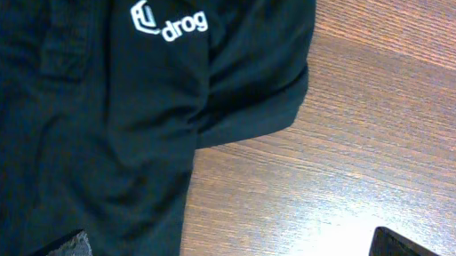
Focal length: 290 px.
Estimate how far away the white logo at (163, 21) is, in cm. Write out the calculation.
Actual size ≈ 4.8 cm
Opposite edges: (131, 14), (205, 30)
Apparent size = √((205 − 131)² + (30 − 14)²) = 76 px
Distance from the camera = focal length × actual size ÷ apparent size = 290 × 4.8 ÷ 76 = 18.3 cm
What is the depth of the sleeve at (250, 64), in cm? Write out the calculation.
Actual size ≈ 6.8 cm
Opposite edges: (210, 60), (307, 70)
Apparent size = √((307 − 210)² + (70 − 60)²) = 98 px
Distance from the camera = focal length × actual size ÷ apparent size = 290 × 6.8 ÷ 98 = 20.1 cm
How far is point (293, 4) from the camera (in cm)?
19.0
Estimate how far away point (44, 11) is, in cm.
18.1
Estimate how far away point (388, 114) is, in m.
0.229
